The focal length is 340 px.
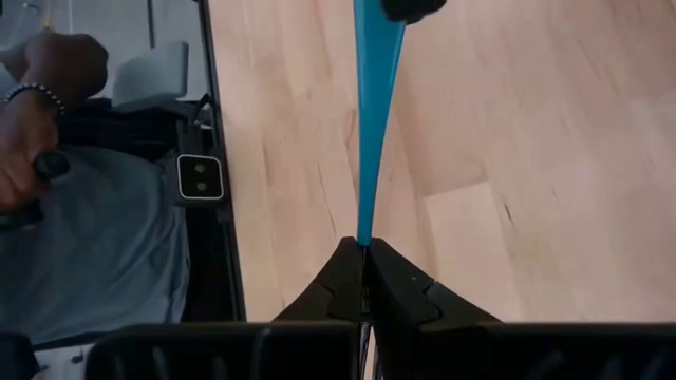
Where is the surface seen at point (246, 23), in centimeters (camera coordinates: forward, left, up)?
(34.8, 9.1, 17.2)

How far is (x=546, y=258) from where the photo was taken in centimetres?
17.5

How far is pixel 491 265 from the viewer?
0.19 m

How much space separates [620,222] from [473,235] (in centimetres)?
6.7

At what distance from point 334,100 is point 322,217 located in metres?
0.09

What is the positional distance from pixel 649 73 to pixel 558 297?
11.2cm

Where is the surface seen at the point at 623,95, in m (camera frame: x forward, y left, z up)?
(0.158, -0.134, 0.045)

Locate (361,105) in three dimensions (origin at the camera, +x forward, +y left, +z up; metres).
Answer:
(0.085, -0.006, 0.022)

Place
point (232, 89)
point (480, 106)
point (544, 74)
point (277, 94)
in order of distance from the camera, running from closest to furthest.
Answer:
point (544, 74), point (480, 106), point (277, 94), point (232, 89)

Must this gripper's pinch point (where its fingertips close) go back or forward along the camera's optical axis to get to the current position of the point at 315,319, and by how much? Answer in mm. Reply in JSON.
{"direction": "back", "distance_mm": 51}

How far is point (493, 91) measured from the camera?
0.20 meters

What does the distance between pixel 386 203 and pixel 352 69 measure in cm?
10.6

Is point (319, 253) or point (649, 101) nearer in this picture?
point (649, 101)

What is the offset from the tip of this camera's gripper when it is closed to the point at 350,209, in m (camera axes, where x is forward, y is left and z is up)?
(0.147, 0.000, 0.006)

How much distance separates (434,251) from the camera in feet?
0.70

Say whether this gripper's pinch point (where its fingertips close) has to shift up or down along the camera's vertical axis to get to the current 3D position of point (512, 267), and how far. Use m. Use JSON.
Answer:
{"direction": "down", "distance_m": 0.022}

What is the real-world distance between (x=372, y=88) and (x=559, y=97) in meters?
0.14

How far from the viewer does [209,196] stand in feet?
1.11

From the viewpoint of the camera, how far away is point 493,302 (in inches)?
7.49

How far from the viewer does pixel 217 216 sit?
36.8 cm

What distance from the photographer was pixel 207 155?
36.9 cm

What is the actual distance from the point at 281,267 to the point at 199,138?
0.18 meters

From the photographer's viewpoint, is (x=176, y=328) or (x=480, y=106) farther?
(x=480, y=106)

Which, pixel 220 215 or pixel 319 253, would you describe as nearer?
pixel 319 253

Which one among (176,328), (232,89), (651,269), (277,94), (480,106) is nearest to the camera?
(176,328)

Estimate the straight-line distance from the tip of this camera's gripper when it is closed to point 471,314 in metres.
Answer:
0.05

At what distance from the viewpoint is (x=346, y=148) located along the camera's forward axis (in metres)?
0.26
